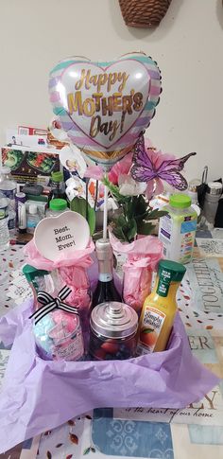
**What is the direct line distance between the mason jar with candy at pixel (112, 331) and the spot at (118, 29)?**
I get 1.09 m.

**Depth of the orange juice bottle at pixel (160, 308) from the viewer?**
It's roughly 1.20 m from the lens.

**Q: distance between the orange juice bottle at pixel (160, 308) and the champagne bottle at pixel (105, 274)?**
Approximately 0.14 m.

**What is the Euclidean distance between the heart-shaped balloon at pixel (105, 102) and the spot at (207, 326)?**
roughly 0.62 m

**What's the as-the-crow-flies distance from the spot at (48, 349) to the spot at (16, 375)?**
I'd say 0.11 m.

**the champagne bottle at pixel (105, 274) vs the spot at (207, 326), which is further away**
That would be the spot at (207, 326).

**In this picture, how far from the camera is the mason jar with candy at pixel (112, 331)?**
That's 1.15 m.

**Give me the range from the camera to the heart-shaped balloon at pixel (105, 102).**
I'd estimate 1.11 m.

